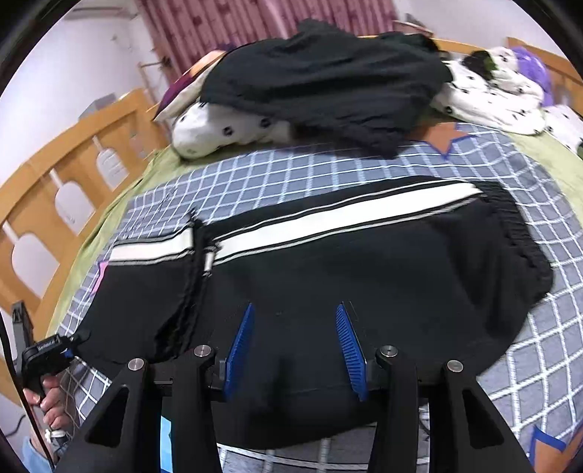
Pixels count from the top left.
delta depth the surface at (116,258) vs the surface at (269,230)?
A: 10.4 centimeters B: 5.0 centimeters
B
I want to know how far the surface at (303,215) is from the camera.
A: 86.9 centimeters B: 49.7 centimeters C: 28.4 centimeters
C
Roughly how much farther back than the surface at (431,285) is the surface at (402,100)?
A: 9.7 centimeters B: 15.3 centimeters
B
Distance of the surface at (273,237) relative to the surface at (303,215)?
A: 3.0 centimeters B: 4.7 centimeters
B
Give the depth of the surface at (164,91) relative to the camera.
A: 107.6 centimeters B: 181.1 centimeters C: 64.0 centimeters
B
